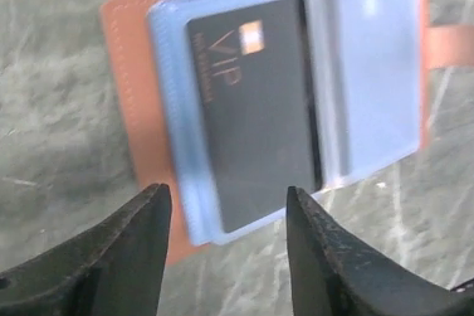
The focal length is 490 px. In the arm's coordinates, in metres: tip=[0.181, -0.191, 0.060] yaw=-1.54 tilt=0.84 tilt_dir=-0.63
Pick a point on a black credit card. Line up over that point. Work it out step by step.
Black credit card: at (255, 101)
Where the gripper would land: (252, 199)
Error right in the picture ≈ 0.028 m
Error up in the picture ≈ 0.021 m
Picture right, in the arm's axes = (cos(yaw), sin(yaw)) = (cos(-1.54), sin(-1.54)) = (0.031, -1.000)
Picture up, in the arm's axes = (-sin(yaw), cos(yaw)) = (1.000, 0.031)
Move = error right × picture right + error up × picture up = 0.028 × (0.031, -1.000) + 0.021 × (1.000, 0.031) = (0.022, -0.027) m
New position = tip + move = (0.181, -0.191) + (0.022, -0.027) = (0.203, -0.218) m
Distance to move = √(0.022² + (-0.027)²) = 0.035 m
Lined up before the move (within 0.02 m)? 0.035 ≥ 0.02, so no
